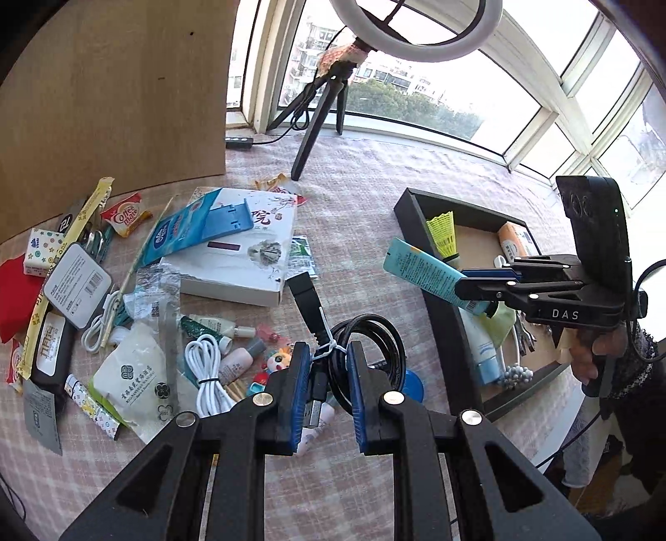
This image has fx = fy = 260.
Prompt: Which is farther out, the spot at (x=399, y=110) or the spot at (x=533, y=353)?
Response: The spot at (x=399, y=110)

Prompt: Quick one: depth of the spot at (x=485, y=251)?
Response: 40.2 cm

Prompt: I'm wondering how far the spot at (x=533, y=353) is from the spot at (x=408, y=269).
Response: 34.6 cm

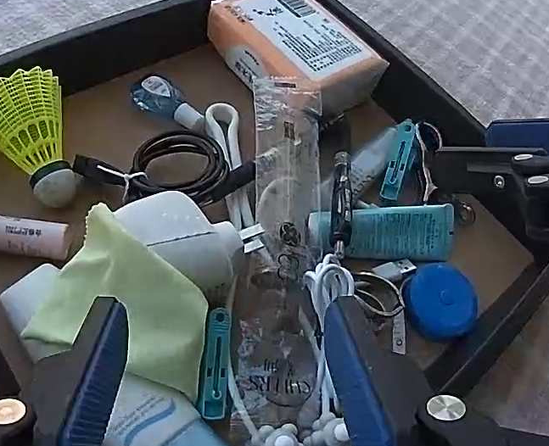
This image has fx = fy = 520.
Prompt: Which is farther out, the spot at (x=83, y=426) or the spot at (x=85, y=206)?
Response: The spot at (x=85, y=206)

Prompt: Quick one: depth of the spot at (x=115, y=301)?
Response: 11.3 cm

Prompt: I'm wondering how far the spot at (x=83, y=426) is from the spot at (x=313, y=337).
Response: 18.8 cm

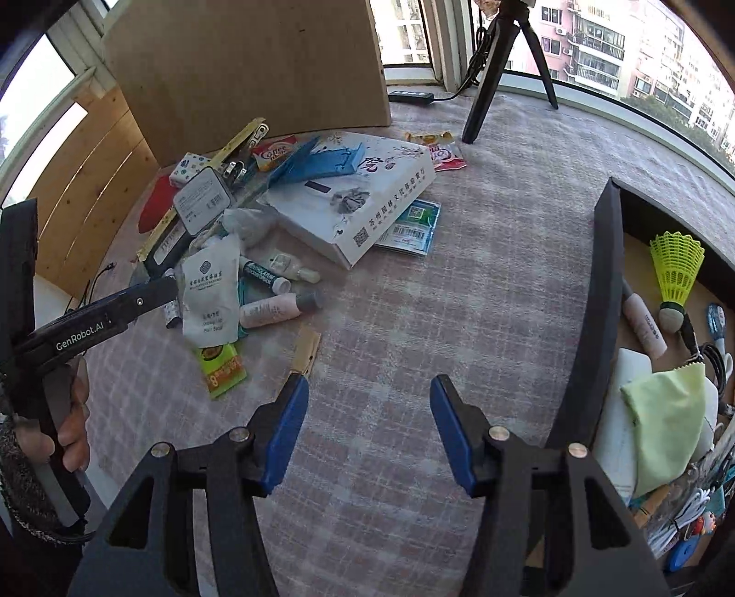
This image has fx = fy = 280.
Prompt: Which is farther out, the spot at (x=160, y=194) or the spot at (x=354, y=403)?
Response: The spot at (x=160, y=194)

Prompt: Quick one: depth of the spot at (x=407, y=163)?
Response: 20.1 cm

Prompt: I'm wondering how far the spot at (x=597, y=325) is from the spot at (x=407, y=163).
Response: 18.2 cm

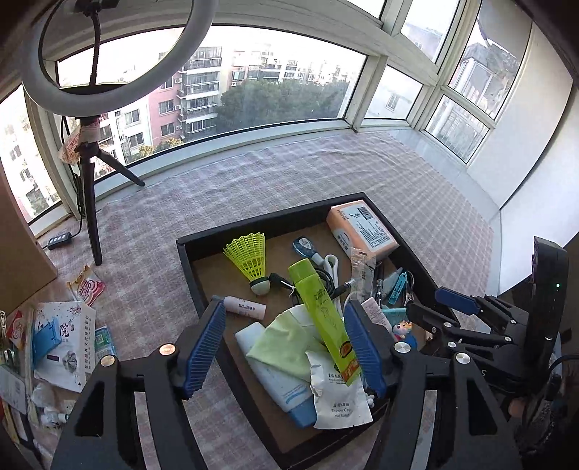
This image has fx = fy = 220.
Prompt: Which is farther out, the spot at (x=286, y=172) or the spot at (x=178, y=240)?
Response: The spot at (x=286, y=172)

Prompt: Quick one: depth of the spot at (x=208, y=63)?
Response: 31.6 cm

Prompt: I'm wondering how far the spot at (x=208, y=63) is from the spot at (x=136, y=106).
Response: 16.7 cm

